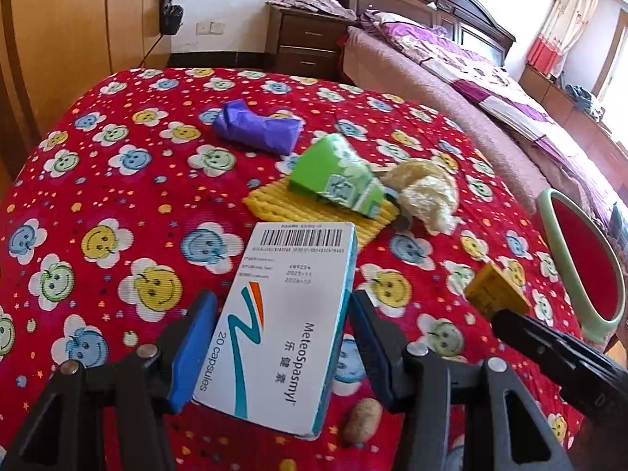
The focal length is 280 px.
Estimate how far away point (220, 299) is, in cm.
15.0
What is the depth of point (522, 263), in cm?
20.5
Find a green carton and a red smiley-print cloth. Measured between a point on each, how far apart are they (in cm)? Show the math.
Green carton: pixel (335, 178), depth ≈ 18.6 cm
Red smiley-print cloth: pixel (72, 213), depth ≈ 17.0 cm
Difference across the image ≈ 19.5 cm
Depth difference = 18.6 − 17.0 = 1.6 cm
Total distance = √(difference across the image² + depth difference²) = √(19.5² + 1.6²) = 19.6 cm
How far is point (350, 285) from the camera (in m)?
0.112
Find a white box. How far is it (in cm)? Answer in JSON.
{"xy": [285, 323], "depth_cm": 10.2}
